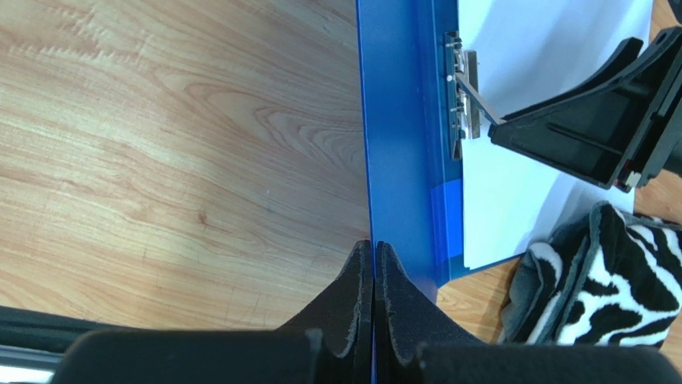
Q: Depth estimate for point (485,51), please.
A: 33.3 cm
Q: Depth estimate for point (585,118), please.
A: 26.3 cm
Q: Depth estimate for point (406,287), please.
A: 10.0 cm
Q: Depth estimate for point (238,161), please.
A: 29.5 cm
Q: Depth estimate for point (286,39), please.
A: 28.4 cm
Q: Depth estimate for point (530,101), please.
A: 36.1 cm
